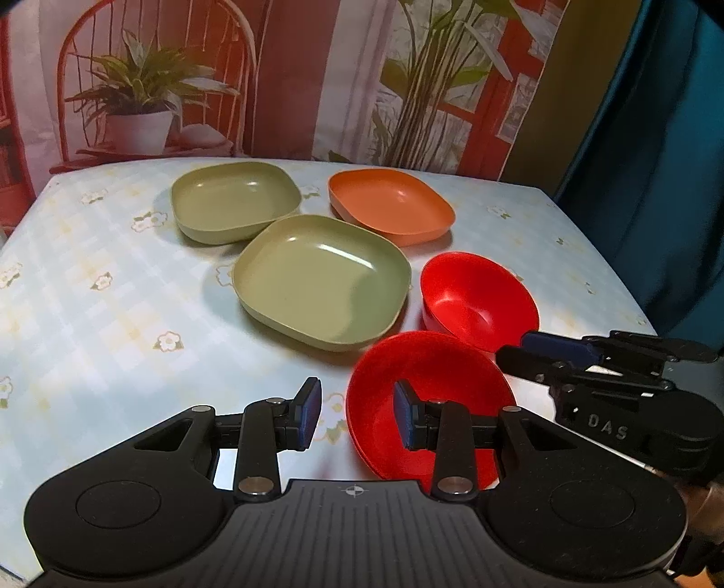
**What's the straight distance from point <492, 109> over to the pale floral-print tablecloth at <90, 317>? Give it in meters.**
0.633 meters.

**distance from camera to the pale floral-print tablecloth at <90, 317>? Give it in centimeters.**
21.9 centimeters.

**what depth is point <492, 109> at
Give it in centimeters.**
48.6 centimeters.

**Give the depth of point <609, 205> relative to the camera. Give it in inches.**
19.0 inches.

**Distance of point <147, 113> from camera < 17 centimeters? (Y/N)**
N.

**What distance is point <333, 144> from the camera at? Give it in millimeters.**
524 millimeters.

